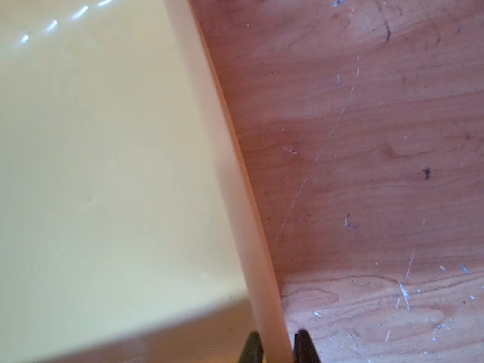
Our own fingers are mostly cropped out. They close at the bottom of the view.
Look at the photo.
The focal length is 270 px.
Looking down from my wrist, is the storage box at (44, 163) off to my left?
Yes
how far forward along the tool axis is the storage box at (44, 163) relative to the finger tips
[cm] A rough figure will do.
9 centimetres
